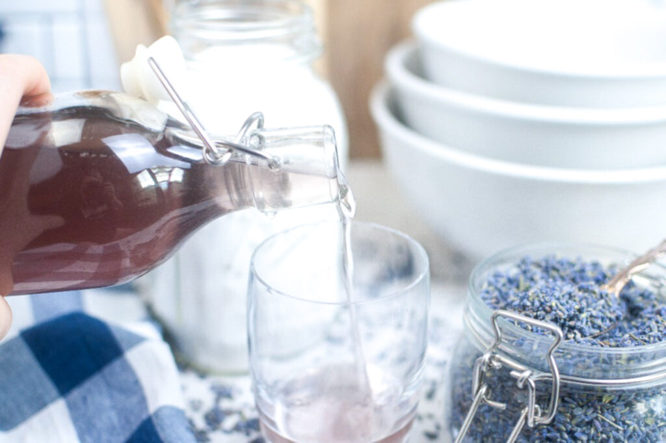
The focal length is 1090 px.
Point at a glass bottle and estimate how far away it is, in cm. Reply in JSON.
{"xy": [133, 187], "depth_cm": 38.7}
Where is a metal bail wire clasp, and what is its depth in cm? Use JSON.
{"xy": [206, 139], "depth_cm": 39.1}
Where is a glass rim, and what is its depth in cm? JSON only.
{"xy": [355, 303], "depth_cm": 41.6}
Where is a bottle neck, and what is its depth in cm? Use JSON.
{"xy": [276, 176], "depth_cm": 40.3}
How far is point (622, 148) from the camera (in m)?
0.52
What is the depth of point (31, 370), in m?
0.49
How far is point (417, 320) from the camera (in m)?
0.45
